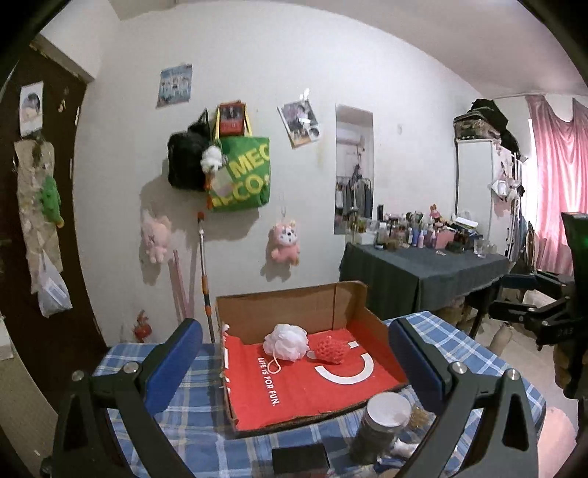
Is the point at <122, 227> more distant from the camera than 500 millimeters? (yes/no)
Yes.
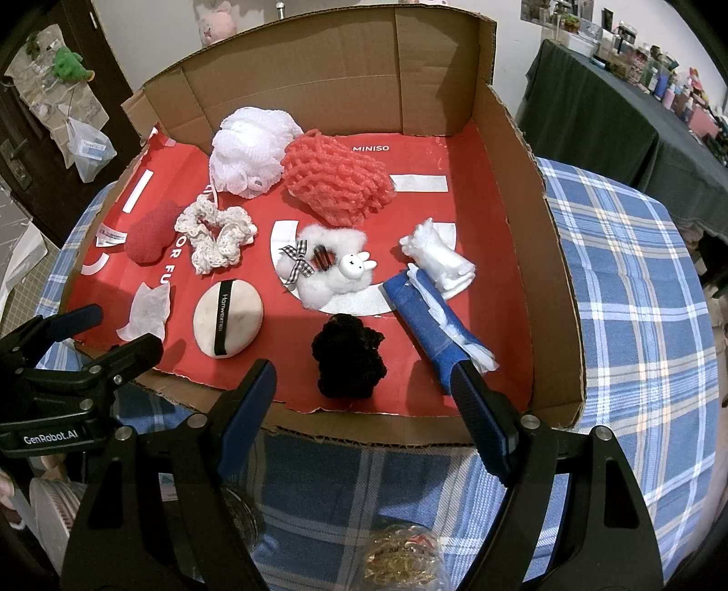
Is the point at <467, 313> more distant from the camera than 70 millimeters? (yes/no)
Yes.
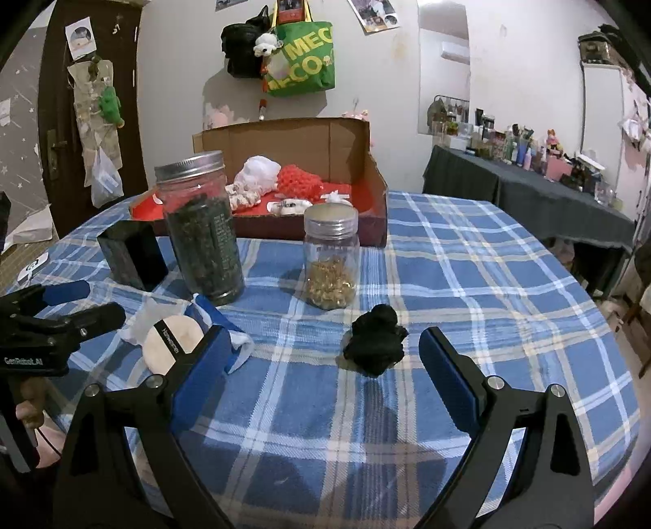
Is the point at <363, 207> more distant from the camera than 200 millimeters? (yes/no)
Yes.
